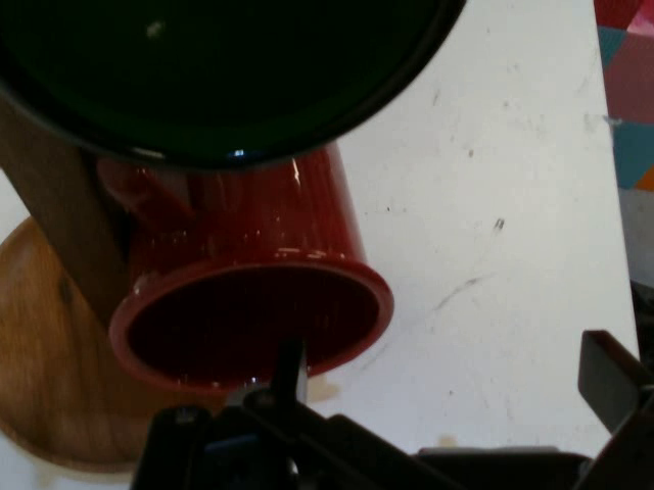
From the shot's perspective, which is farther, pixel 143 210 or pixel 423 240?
pixel 423 240

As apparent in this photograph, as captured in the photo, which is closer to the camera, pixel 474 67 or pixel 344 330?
pixel 344 330

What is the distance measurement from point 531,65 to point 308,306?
0.243 meters

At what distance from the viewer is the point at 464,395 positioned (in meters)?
0.303

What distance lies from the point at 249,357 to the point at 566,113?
0.257 meters

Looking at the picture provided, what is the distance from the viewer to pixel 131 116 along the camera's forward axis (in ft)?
0.415

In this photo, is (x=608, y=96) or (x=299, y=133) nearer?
(x=299, y=133)

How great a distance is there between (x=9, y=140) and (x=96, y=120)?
0.193 feet

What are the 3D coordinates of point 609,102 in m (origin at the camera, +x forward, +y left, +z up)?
(0.882, -0.398, 0.201)

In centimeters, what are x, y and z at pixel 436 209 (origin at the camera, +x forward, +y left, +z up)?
(35.2, -6.2, 2.0)

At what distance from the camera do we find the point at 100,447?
27.3 cm

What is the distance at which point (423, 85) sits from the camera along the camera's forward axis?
15.53 inches

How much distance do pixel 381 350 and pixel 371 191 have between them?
0.095 meters

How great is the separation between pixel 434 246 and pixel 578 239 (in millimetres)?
81

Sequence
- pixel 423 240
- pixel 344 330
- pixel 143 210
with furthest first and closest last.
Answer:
pixel 423 240, pixel 344 330, pixel 143 210

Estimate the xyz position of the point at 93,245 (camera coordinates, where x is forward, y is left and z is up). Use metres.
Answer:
(0.219, 0.082, 0.000)

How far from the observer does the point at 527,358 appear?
314 mm

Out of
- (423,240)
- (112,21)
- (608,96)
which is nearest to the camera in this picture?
(112,21)

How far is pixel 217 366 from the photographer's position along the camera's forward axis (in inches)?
10.10

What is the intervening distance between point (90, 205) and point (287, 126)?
9.4 centimetres

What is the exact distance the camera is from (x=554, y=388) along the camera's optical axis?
12.08 inches

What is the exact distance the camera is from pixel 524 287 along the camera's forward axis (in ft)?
1.089

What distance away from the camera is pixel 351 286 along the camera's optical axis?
24.7 centimetres
